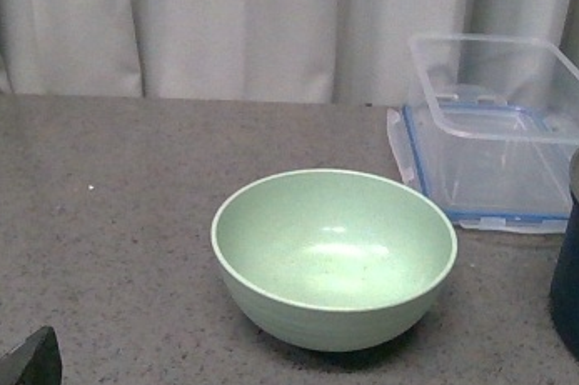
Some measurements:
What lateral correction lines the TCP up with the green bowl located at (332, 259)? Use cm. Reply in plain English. 3.4cm to the right, more or less.
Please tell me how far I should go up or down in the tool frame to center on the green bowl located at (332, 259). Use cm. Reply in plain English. It's 17.9cm down in the gripper's frame.
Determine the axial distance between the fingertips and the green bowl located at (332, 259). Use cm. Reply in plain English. The green bowl located at (332, 259) is 27.2cm ahead.
